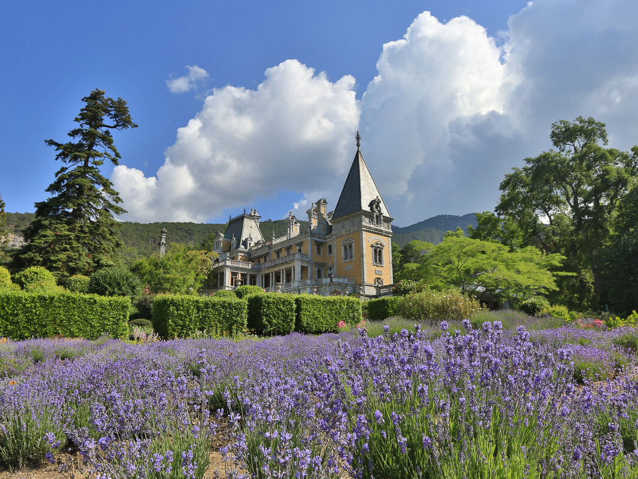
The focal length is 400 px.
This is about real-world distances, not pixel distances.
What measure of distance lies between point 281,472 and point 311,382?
108 cm

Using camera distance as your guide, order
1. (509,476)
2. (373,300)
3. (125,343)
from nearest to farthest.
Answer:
(509,476) < (125,343) < (373,300)

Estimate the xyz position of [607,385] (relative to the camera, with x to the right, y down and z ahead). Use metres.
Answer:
(2.94, 1.48, 4.05)

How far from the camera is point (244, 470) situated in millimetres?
2399

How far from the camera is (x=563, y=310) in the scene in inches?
626

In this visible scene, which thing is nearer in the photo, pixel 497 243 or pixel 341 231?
pixel 497 243

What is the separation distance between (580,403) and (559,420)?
260 mm

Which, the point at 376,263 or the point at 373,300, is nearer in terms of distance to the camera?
the point at 373,300

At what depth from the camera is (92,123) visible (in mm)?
29761

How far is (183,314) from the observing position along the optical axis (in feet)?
42.8

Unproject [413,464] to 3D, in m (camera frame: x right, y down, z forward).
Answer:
(0.59, 1.41, 2.50)

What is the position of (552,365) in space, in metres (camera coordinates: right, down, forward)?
(2.07, 1.12, 3.54)

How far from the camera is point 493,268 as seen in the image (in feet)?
74.0

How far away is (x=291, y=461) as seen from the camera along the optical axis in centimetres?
235

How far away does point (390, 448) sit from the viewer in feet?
8.38

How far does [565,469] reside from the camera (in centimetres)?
235

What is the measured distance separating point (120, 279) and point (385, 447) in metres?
21.8

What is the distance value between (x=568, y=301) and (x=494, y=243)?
11708 millimetres

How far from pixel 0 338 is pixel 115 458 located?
10947 millimetres

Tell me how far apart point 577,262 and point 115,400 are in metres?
35.0

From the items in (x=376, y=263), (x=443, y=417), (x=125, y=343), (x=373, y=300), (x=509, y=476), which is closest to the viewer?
(x=509, y=476)

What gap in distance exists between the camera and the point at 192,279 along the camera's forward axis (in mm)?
29208
